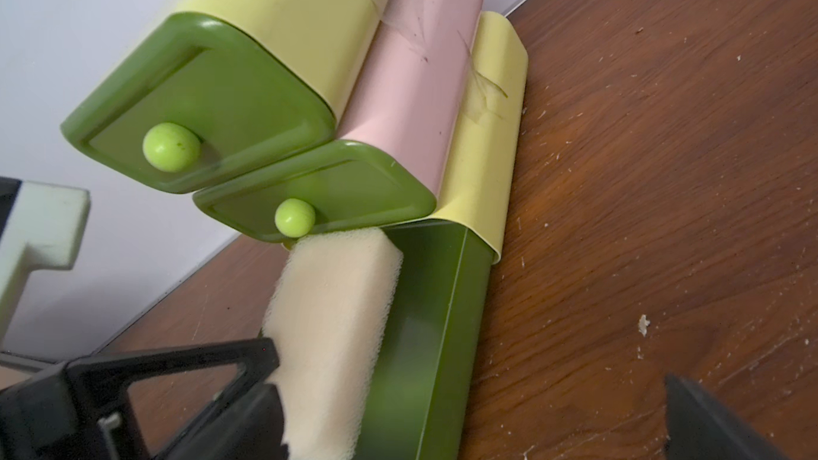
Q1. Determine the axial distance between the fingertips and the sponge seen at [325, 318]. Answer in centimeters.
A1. I'd say 11.6 centimeters.

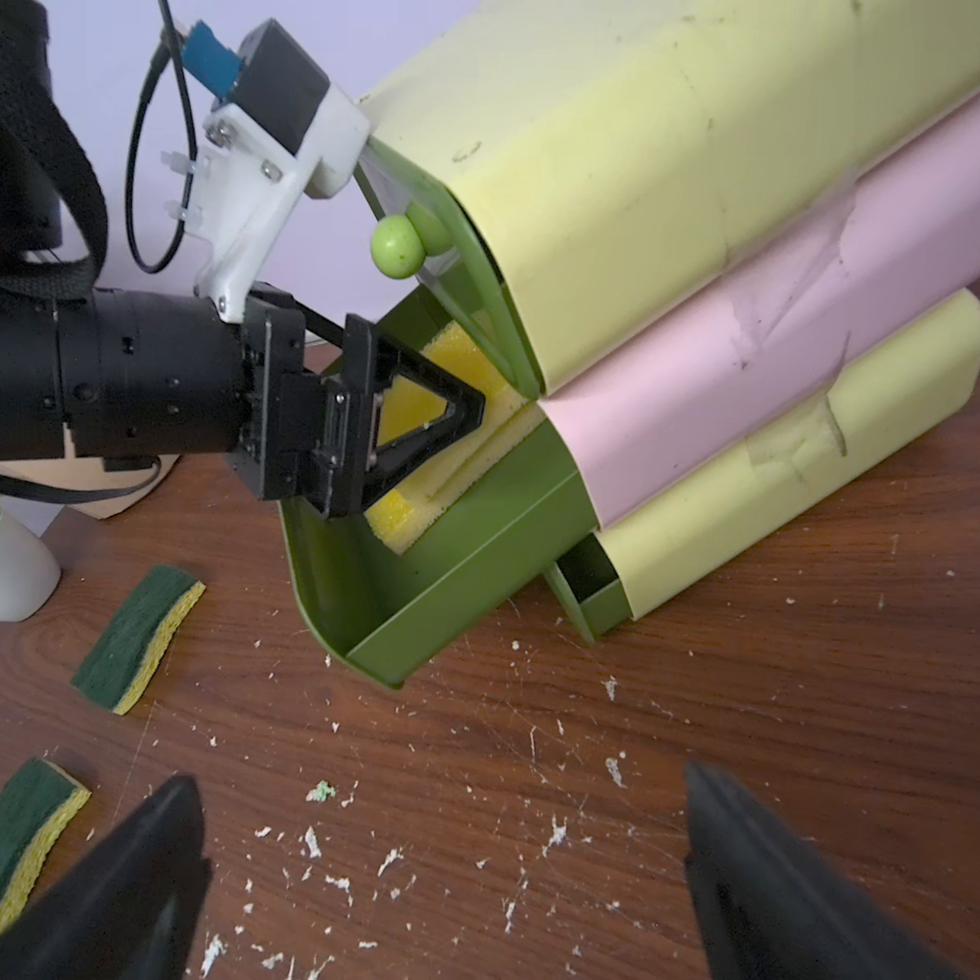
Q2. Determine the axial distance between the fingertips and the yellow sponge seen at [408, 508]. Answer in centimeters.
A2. I'd say 19.8 centimeters.

